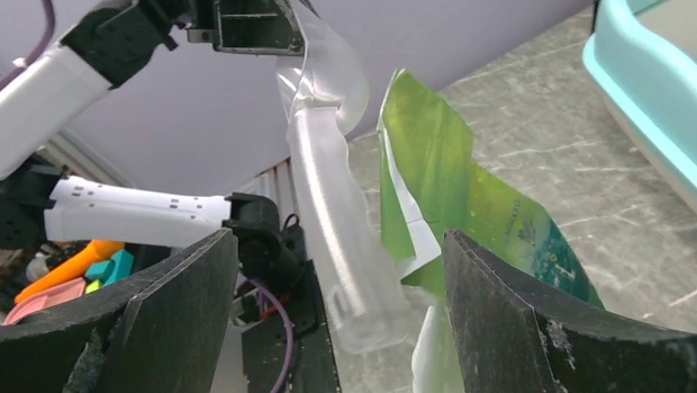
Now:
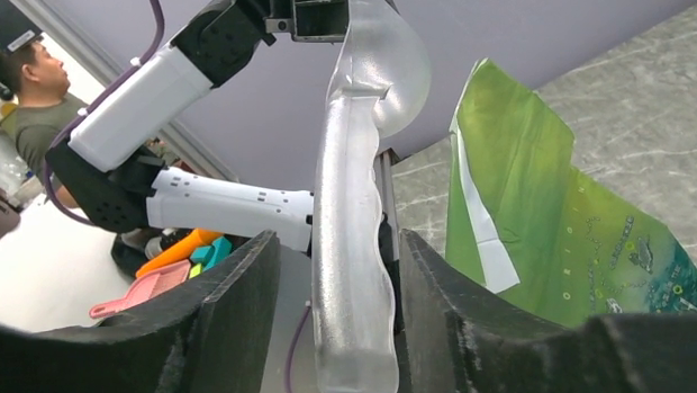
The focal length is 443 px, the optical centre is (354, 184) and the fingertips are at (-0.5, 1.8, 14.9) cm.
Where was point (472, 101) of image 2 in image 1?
[394, 105]
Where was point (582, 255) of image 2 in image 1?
[483, 233]
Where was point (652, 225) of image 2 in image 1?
[534, 207]
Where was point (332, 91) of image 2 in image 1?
[296, 104]
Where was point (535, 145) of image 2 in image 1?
[445, 142]
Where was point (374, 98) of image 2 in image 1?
[333, 108]
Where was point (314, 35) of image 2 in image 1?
[241, 47]
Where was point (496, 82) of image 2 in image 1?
[412, 89]
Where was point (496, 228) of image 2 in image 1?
[420, 210]
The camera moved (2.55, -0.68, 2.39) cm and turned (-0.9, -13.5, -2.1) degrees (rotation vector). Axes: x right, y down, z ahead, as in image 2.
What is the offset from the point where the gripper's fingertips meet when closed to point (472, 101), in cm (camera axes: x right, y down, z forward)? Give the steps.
Match in image 1: (394, 105)
Lens distortion: small
Without the rotation = (394, 105) rotated by (0.9, 13.5, 2.1) degrees = (507, 97)
Shift in x = 507 - 472 = 35 px
Pixels from centre = 507 - 354 = 153 px
Depth = (focal length * move right - pixels from centre * move ahead) / shift = (443 * 2.55 - 153 * 2.39) / 35 = (1129.65 - 365.67) / 35 = 763.98 / 35 = 21.8 cm
Right of the camera = (x - centre x) * depth / focal length = (472 - 354) * 21.8 / 443 = 5.8 cm
Down from the camera = (y - centre y) * depth / focal length = (101 - 184) * 21.8 / 443 = -4.1 cm
From the fingertips = (right, down, depth) - fingertips = (5.8, -4.1, 21.8) - (-0.5, 1.8, 14.9) = (6.3, -5.9, 6.9) cm
Between the fingers? no
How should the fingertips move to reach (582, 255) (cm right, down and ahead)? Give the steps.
Match in image 1: (483, 233)
Lens distortion: small, but there's too little parallax to triangulate reliably
Depth by eye ~ 25.2 cm
Right of the camera = (x - centre x) * depth / focal length = (582 - 354) * 25.2 / 443 = 13.0 cm
Down from the camera = (y - centre y) * depth / focal length = (255 - 184) * 25.2 / 443 = 4.0 cm
From the fingertips = (right, down, depth) - fingertips = (13.0, 4.0, 25.2) - (-0.5, 1.8, 14.9) = (13.5, 2.2, 10.3) cm
Between the fingers? no
